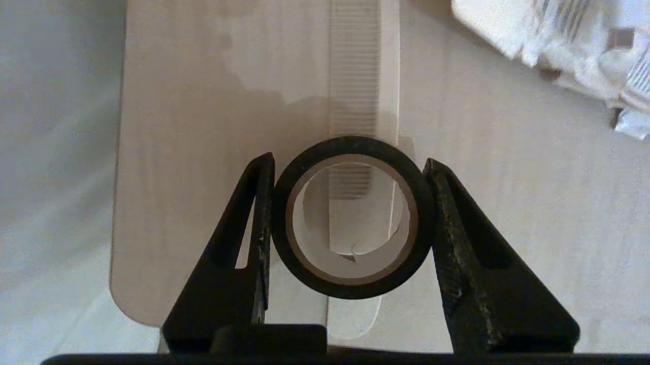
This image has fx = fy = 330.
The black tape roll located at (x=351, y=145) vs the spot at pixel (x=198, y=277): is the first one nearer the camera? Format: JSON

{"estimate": false}

